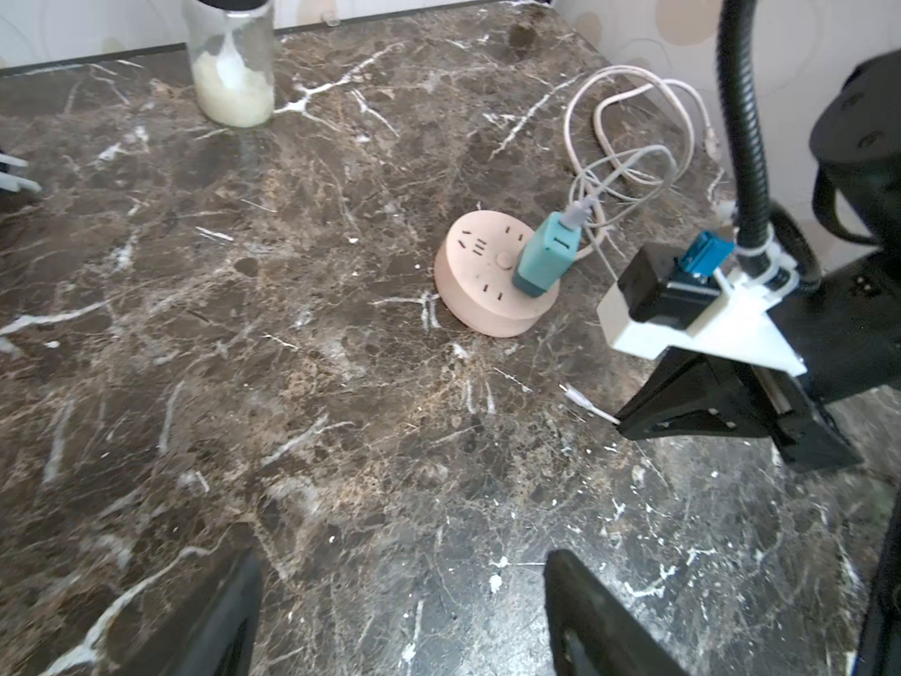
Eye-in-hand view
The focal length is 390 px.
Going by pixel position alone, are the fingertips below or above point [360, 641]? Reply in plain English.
In the shot, the fingertips are above point [360, 641].

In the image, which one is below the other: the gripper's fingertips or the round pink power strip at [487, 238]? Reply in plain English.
In the image, the gripper's fingertips are below the round pink power strip at [487, 238].

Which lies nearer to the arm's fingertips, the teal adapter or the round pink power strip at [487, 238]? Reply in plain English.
That's the teal adapter.

